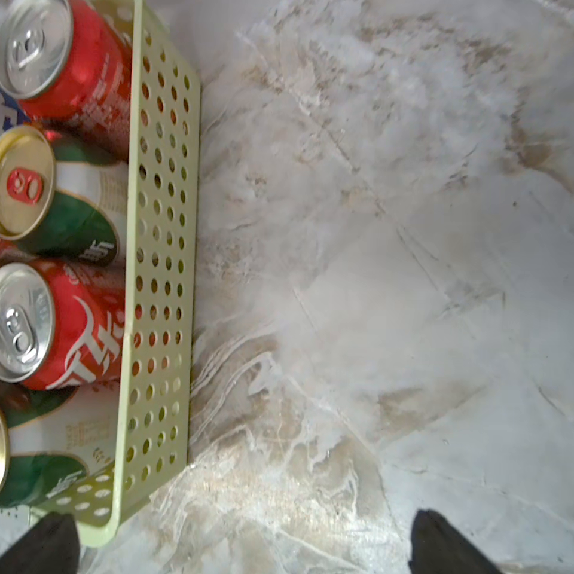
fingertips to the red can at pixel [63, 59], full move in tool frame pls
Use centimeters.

Approximately 9.0 centimeters left, 9.9 centimeters up and 16.1 centimeters forward.

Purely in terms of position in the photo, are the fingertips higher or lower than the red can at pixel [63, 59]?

The fingertips are lower in the photo.

